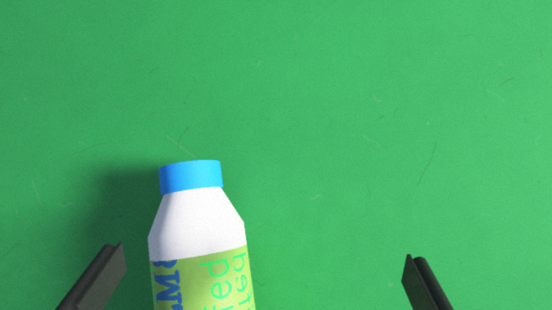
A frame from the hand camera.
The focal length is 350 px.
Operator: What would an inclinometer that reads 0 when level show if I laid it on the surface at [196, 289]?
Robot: 17°
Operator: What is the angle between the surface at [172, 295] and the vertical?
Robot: 80°
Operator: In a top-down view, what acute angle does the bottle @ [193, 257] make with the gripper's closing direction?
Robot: 79°
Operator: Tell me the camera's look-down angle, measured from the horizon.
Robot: 77°
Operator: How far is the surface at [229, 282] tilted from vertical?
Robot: 36°
